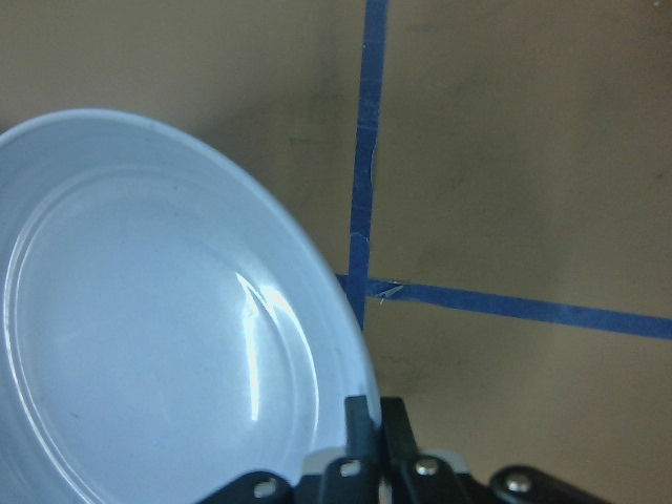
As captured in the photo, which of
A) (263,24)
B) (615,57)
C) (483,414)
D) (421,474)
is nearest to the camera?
(421,474)

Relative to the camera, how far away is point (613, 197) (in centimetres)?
20.5

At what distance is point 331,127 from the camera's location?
8.88 inches

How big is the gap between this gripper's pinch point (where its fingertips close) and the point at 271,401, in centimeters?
4.8

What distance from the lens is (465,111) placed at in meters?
0.211

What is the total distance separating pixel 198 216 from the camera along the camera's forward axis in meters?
0.183

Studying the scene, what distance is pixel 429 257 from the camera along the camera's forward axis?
0.754 ft

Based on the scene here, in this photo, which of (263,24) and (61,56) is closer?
(263,24)

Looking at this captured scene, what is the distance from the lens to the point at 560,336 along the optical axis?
0.738 ft

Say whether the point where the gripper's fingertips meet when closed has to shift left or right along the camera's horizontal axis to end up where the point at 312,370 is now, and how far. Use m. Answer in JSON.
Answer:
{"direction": "left", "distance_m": 0.022}

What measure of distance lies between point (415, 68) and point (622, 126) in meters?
0.089

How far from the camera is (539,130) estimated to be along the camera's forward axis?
20.6 centimetres

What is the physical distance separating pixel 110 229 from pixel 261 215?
0.219 feet

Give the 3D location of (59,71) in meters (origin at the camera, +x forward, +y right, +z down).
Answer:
(0.251, -0.147, -0.092)

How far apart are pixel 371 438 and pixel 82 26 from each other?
0.788 feet

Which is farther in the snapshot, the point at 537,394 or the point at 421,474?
the point at 537,394

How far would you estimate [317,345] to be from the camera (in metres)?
0.178

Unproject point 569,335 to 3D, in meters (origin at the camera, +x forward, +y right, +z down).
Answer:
(0.224, 0.105, 0.040)

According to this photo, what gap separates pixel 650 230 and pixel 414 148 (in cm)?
10.6

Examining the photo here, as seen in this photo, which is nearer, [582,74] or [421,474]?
[421,474]

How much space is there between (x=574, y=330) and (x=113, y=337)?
0.203 metres

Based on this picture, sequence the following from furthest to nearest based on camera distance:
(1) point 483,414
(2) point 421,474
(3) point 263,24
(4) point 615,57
1. (1) point 483,414
2. (3) point 263,24
3. (4) point 615,57
4. (2) point 421,474

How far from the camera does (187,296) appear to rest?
19.2cm

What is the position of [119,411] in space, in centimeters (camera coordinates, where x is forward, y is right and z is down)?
(20.7, -9.5, 6.9)

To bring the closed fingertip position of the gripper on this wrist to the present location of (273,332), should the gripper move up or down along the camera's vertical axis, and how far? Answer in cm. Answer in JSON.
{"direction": "up", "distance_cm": 2.8}

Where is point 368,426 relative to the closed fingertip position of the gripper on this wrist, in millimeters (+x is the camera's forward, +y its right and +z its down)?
(-24, -4, -10)

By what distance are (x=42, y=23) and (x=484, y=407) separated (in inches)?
11.69
